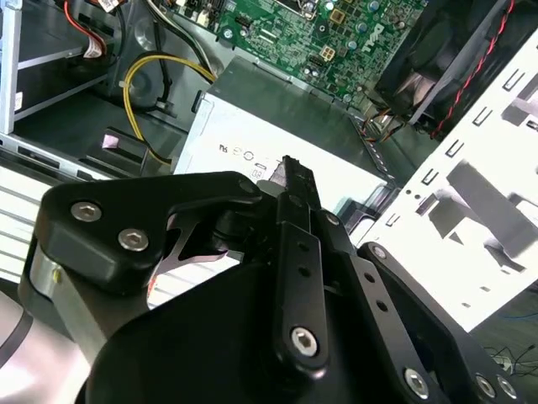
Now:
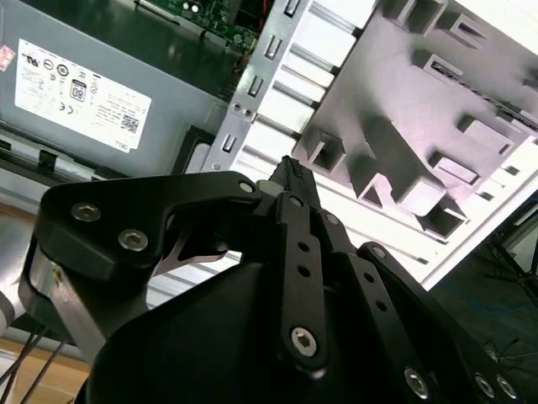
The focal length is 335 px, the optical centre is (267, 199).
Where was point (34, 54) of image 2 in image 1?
[226, 143]
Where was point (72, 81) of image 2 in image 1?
[255, 164]
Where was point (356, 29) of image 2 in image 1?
hidden
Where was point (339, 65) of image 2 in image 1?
hidden
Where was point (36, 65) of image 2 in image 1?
[226, 151]
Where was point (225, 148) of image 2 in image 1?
[388, 223]
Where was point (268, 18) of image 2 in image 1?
[456, 126]
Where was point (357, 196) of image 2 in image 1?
[442, 237]
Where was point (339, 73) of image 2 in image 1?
hidden
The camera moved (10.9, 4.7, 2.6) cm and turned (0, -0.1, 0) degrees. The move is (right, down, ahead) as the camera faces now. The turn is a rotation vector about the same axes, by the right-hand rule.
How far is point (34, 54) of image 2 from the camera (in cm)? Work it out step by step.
In image 1: (226, 143)
Lens distortion: small
With the camera's turn undone = (226, 143) rotated by (0, 0.1, 0) degrees = (227, 143)
Shift in x = 227 - 34 = 193 px
Pixels from centre = 227 - 267 = -40 px
Depth = (focal length × move right - pixels from centre × move ahead) / shift = (335 × 10.9 - (-40) × 2.6) / 193 = (3651.5 - (-104)) / 193 = 3755.5 / 193 = 19.5 cm
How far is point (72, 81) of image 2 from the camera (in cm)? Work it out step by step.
In image 1: (255, 164)
Lens distortion: small
With the camera's turn undone = (255, 164) rotated by (0, 0.1, 0) degrees = (256, 164)
Shift in x = 256 - 72 = 184 px
Pixels from centre = 256 - 267 = -11 px
Depth = (focal length × move right - pixels from centre × move ahead) / shift = (335 × 10.9 - (-11) × 2.6) / 184 = (3651.5 - (-28.6)) / 184 = 3680.1 / 184 = 20.0 cm
